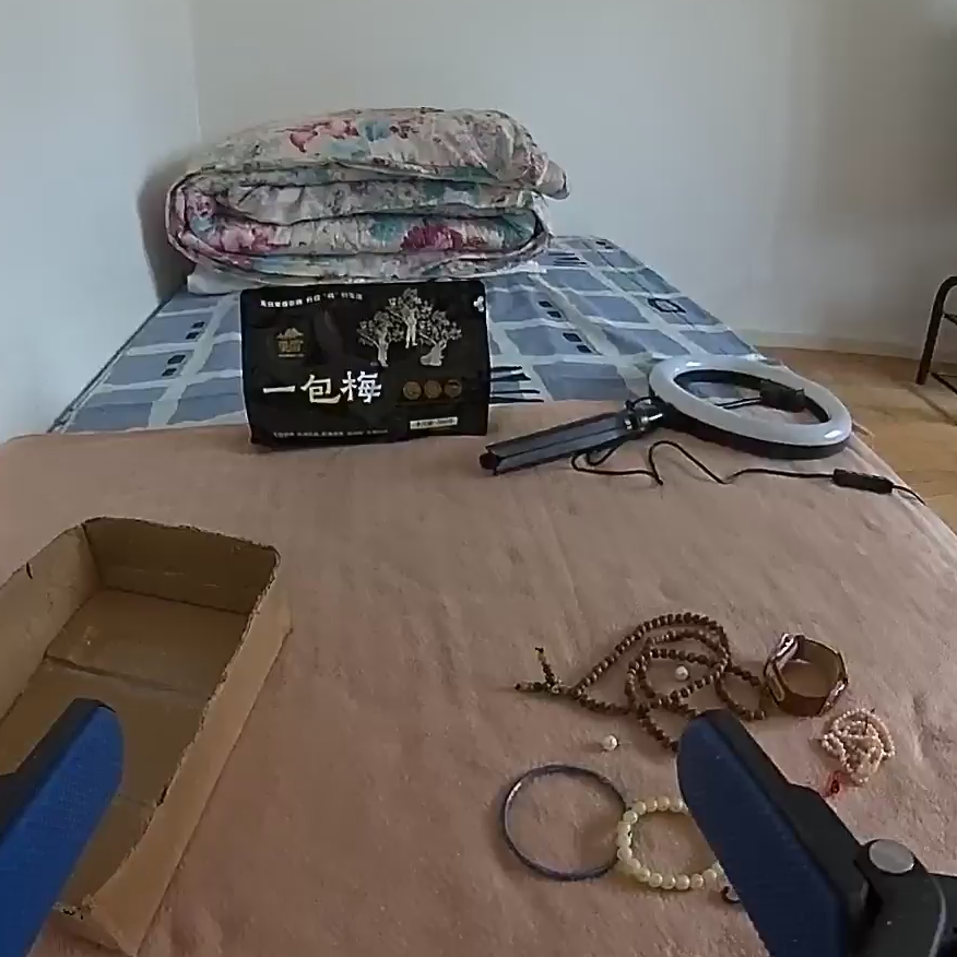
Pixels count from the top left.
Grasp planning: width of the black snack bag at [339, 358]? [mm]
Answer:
I'd say 148 millimeters.
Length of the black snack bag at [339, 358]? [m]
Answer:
Somewhere around 0.235 meters.
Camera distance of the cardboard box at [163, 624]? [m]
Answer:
Roughly 0.441 meters.
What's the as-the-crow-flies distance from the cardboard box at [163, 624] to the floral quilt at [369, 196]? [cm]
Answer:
About 96.3 centimeters apart.
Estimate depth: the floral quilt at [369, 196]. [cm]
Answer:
The depth is 113.3 centimeters.
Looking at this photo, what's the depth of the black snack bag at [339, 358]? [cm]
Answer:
I'd estimate 62.3 centimeters.
